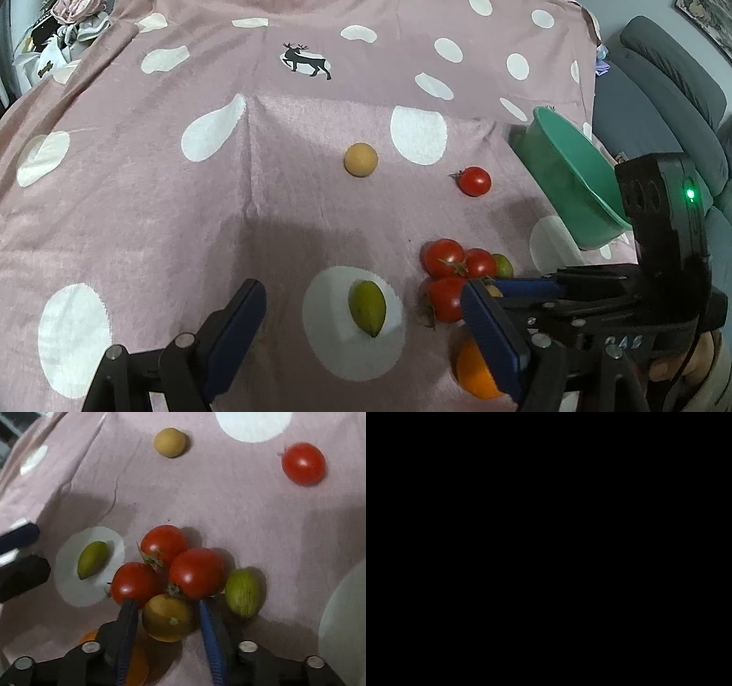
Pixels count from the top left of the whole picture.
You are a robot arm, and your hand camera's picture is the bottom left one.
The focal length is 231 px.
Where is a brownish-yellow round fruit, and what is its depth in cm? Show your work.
Location: (167, 619)
Edge pixels: (146, 631), (189, 605)
Size in the image = √((189 - 146)² + (631 - 605)²) = 50 px
Real size ≈ 2.5 cm
Depth = focal length · real size / size in the image = 231 · 2.5 / 50 = 11.6 cm
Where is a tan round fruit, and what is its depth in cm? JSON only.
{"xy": [170, 443], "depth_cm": 17.9}
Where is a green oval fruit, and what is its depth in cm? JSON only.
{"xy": [245, 592], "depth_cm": 10.7}
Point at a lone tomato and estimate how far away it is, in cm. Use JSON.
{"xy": [304, 464], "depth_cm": 11.5}
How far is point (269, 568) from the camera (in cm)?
11.8
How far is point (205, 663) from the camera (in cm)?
11.0
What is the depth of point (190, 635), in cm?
12.2
